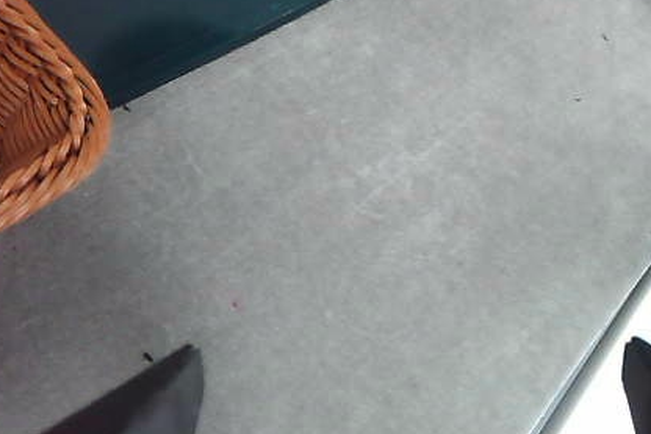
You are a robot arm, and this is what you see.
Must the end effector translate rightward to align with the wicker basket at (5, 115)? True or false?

False.

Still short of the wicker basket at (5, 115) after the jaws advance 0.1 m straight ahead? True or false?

True.

